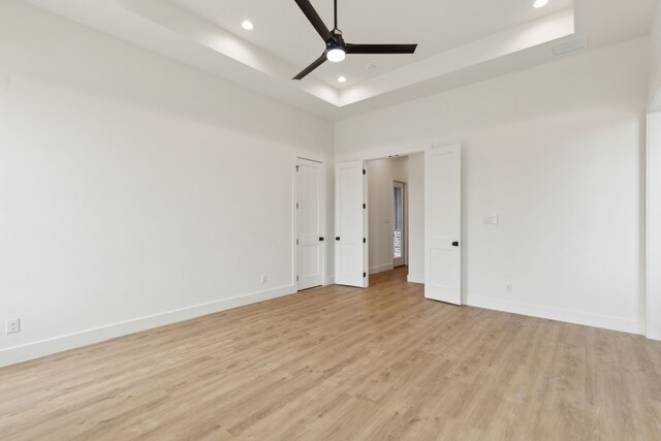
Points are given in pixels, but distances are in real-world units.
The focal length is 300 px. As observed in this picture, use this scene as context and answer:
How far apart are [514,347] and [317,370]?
2070 millimetres

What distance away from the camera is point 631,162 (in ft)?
11.6

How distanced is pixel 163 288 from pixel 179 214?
0.97m

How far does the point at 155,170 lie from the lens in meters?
3.80

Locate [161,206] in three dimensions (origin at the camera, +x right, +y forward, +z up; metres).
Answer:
(-2.14, 3.85, 0.18)

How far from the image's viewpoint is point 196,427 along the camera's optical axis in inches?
76.8

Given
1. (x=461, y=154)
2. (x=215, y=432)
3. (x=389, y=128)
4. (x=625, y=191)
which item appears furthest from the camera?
(x=389, y=128)

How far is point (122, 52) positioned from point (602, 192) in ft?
19.5

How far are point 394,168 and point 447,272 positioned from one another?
4.07 m

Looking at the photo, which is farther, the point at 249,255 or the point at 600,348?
the point at 249,255

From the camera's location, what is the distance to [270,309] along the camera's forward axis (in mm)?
4547

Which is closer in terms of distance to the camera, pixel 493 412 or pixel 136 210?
pixel 493 412

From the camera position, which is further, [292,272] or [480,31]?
[292,272]

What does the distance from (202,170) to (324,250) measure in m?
2.82

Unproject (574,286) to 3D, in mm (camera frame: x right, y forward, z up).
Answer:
(3097, 3850, -838)

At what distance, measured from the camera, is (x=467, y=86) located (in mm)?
4738

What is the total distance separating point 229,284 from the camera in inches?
180

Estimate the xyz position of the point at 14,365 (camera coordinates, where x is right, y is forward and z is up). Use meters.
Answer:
(-2.91, 2.80, -1.33)

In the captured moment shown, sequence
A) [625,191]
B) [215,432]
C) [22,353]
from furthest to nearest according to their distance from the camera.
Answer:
[625,191], [22,353], [215,432]

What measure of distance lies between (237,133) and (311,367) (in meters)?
3.54

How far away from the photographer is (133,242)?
3604 mm

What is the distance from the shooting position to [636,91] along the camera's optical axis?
11.5 ft

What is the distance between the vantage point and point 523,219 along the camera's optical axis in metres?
4.23
